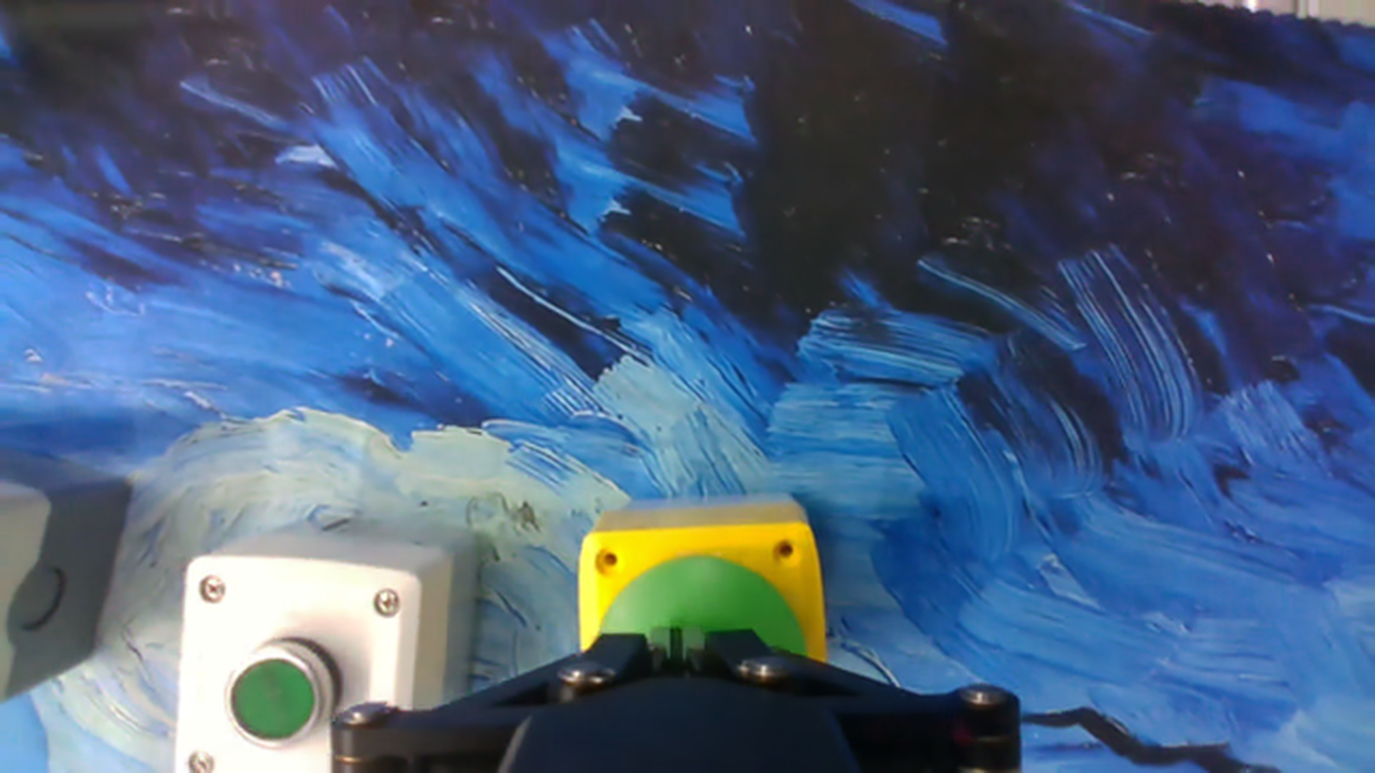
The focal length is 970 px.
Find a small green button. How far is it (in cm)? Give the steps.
Pixel: (273, 698)
Edge pixels: (230, 699), (316, 699)
Size in the image = 316 - 230 = 86 px
Actual size ≈ 2.4 cm
Depth = focal length × actual size / size in the image = 970 × 2.4 / 86 = 27.1 cm
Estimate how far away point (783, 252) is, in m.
0.353
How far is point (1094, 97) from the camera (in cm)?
34.9
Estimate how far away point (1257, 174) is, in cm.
34.8
